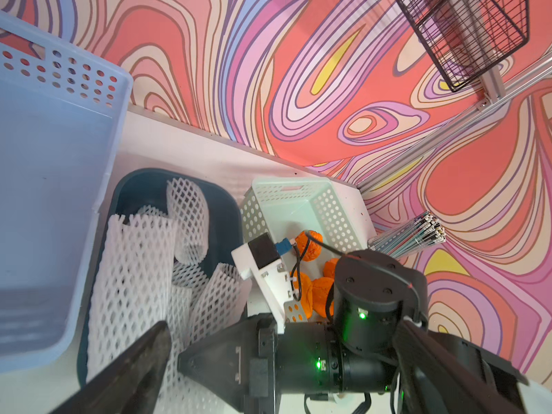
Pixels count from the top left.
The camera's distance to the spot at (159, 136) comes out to 42 centimetres.
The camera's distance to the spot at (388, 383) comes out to 20 centimetres.
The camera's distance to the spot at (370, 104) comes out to 57 centimetres.
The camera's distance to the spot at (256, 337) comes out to 22 centimetres.
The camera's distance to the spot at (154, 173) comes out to 32 centimetres.
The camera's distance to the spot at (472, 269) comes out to 61 centimetres.
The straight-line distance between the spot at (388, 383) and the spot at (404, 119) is 63 centimetres.
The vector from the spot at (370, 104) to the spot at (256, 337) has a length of 56 centimetres.
